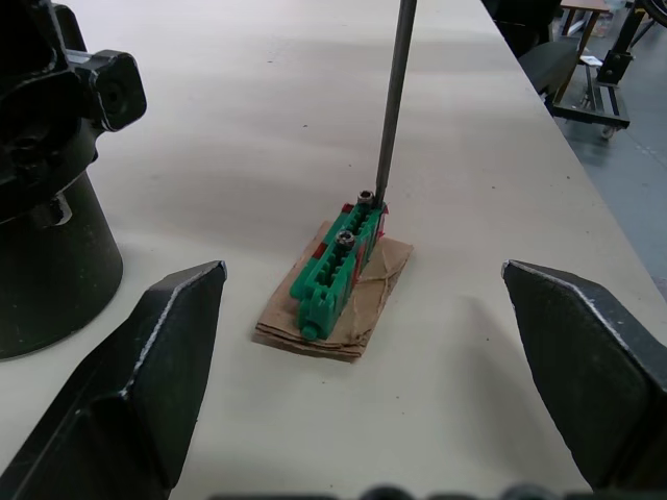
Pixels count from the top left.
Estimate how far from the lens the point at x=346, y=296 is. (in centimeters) 10.5 cm.
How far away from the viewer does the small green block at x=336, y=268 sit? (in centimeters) 10.4 cm.
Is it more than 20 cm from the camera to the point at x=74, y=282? No.
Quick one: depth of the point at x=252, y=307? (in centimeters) 11.0 cm.
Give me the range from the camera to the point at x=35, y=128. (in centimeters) 7.2 cm.
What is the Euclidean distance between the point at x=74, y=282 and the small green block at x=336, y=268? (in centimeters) 6.3 cm.
